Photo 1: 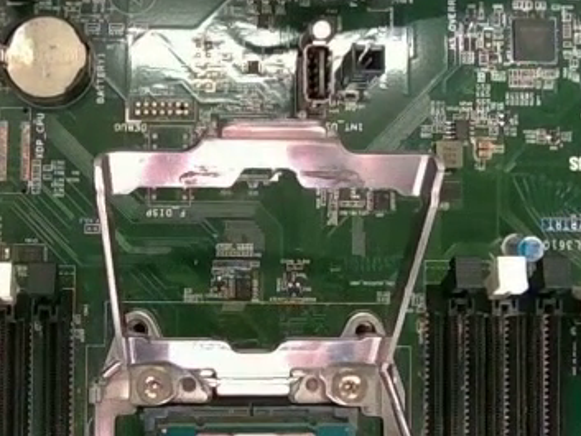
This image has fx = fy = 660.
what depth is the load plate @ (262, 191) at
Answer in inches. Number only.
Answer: 6
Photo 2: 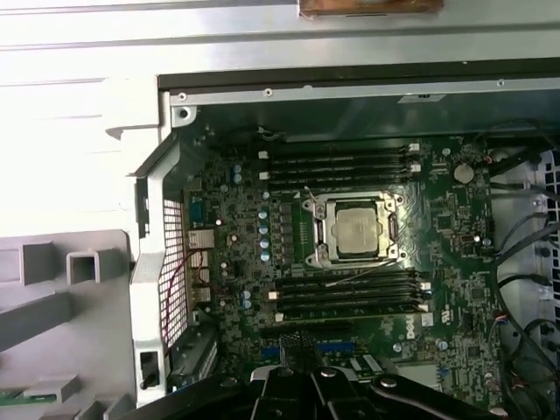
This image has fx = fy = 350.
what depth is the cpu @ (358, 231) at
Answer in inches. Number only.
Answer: 13
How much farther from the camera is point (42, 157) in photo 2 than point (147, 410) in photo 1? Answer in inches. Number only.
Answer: 8
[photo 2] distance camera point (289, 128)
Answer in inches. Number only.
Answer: 12
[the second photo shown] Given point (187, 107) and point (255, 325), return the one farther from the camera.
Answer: point (255, 325)
